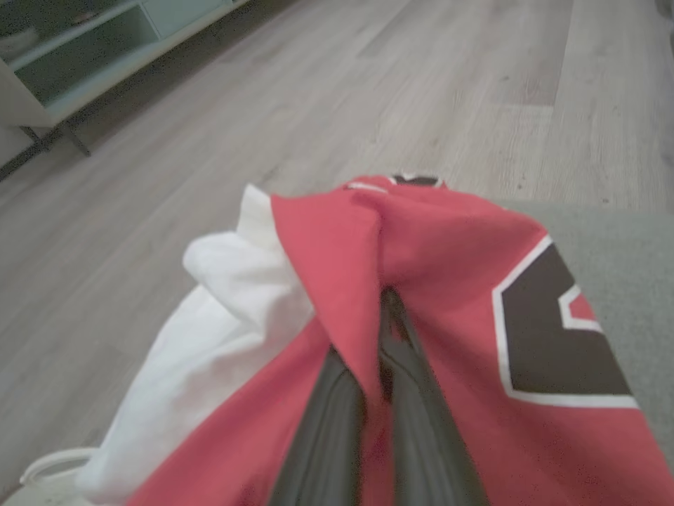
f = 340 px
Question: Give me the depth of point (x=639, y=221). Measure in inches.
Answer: About 6.5in from the camera.

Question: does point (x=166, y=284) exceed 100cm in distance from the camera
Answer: no

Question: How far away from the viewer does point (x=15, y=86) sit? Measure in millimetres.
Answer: I'd say 1142mm.

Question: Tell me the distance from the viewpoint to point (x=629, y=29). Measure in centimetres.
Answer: Somewhere near 100.3cm.

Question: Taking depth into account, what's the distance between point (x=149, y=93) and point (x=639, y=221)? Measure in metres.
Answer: approx 1.927m

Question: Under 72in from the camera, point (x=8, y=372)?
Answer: yes

